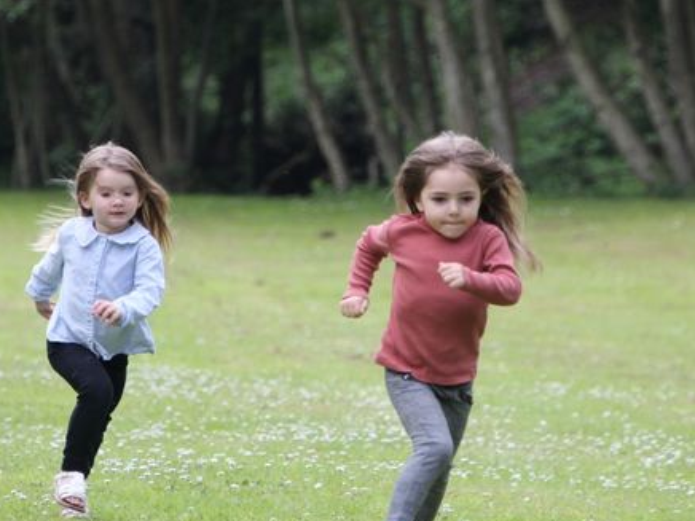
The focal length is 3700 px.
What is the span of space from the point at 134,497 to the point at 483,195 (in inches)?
177

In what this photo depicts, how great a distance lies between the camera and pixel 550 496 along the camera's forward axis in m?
23.0

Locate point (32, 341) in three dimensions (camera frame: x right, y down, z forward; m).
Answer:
(-3.37, 0.87, 39.62)

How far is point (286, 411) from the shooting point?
1185 inches

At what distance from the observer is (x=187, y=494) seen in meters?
21.4

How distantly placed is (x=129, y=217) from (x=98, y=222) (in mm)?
196

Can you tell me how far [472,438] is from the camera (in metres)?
28.2

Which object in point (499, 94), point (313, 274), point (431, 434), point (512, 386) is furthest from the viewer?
point (499, 94)

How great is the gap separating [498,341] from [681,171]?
3496 cm

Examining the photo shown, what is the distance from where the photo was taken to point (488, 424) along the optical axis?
29706mm

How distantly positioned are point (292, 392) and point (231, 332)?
9.81 metres

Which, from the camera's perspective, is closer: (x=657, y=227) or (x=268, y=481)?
(x=268, y=481)

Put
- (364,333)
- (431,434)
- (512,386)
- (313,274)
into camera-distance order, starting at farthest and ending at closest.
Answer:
(313,274)
(364,333)
(512,386)
(431,434)

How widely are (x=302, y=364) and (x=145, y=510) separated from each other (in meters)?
17.0

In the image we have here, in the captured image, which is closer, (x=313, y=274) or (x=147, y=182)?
(x=147, y=182)

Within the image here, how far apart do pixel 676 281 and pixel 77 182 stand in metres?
33.2

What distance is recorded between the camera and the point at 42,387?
3182 centimetres

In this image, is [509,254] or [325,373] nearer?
[509,254]

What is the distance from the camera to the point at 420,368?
16678 mm

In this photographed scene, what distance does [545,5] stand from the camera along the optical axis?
250ft

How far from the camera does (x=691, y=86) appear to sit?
250 ft

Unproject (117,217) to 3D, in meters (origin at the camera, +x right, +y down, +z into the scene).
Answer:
(-1.18, -0.22, 19.03)

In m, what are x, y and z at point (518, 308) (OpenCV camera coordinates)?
(2.24, 0.63, 48.47)
